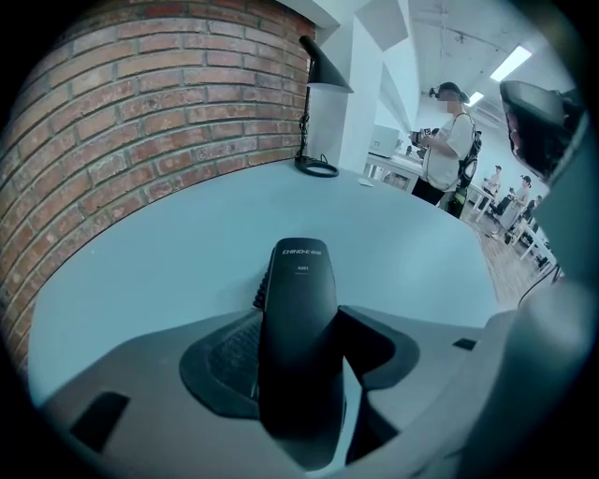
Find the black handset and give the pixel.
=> x=300, y=280
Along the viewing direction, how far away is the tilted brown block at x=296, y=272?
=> I can't answer that: there isn't a tilted brown block in the photo.
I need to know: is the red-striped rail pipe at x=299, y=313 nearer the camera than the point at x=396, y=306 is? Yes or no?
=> I don't see the red-striped rail pipe anywhere in the frame.
